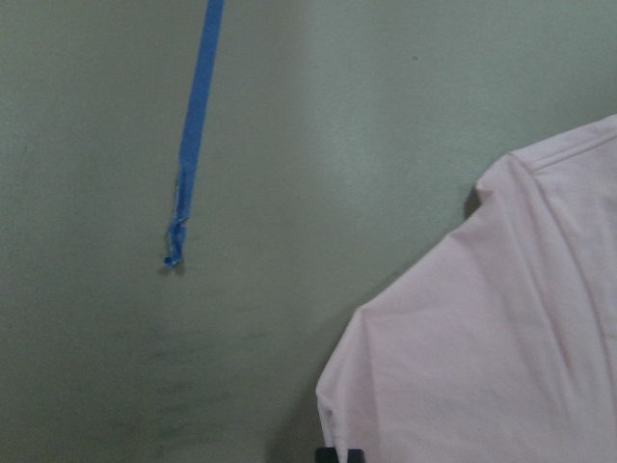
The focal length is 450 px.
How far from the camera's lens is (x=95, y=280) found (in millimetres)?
202

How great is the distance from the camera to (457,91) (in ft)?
0.854

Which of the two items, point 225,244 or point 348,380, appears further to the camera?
point 225,244

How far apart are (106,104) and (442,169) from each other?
0.598ft

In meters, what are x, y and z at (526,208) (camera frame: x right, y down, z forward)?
(0.113, -0.013, 0.233)

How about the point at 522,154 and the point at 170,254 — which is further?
the point at 522,154

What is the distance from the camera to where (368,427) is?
18.5 centimetres

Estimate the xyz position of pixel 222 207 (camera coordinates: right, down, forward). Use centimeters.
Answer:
(-4.3, -1.3, 22.0)

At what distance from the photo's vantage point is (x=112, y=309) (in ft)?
0.649

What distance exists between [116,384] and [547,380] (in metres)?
0.187

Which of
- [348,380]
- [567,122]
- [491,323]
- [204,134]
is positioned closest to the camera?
[348,380]

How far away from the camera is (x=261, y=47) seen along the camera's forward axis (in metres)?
0.261

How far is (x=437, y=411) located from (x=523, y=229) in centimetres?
10.2

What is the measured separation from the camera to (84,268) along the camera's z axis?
204 mm

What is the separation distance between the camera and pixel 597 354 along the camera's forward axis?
0.677 feet

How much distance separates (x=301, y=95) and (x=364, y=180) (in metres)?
0.062

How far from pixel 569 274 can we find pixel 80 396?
23.0 cm

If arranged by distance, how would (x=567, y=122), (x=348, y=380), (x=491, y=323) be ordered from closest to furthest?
(x=348, y=380) → (x=491, y=323) → (x=567, y=122)

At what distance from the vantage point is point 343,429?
0.180 meters

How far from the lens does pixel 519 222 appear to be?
0.229 metres

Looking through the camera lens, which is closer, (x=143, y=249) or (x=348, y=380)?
(x=348, y=380)

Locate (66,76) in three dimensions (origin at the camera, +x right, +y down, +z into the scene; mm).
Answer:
(-132, -86, 243)

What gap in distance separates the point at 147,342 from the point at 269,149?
11.2cm
